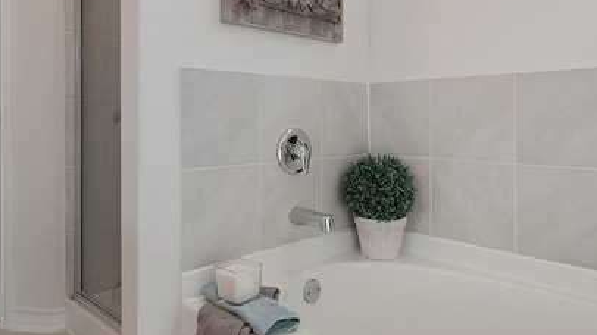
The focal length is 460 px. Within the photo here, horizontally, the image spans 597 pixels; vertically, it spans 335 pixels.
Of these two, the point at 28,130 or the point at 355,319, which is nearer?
the point at 355,319

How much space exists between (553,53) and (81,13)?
6.42 feet

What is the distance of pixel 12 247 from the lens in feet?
7.09

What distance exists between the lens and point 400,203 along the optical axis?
1642 millimetres

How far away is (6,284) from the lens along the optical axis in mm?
2160

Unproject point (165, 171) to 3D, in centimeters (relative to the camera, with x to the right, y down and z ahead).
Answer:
(-36, 1, 125)

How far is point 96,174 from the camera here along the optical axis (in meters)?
2.06

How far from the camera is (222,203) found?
1385 millimetres

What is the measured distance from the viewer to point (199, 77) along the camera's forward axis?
51.6 inches

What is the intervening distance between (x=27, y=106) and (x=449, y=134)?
188cm

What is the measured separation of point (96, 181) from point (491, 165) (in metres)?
1.63

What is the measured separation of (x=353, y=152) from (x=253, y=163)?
20.3 inches

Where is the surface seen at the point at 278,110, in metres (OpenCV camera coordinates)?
(-0.07, -0.19, 1.52)

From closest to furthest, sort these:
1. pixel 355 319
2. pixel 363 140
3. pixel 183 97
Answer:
pixel 183 97 < pixel 355 319 < pixel 363 140

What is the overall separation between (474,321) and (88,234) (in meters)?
1.66

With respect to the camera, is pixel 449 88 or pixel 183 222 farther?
pixel 449 88

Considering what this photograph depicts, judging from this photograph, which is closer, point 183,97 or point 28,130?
point 183,97

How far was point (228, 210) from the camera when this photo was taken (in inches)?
55.2

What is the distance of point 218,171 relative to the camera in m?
1.37

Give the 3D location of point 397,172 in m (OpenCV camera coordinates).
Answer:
(0.35, 0.02, 1.65)

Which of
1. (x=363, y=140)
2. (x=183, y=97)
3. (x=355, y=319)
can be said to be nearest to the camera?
(x=183, y=97)

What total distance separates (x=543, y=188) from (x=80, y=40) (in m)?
2.02

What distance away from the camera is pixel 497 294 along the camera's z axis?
1.43 meters
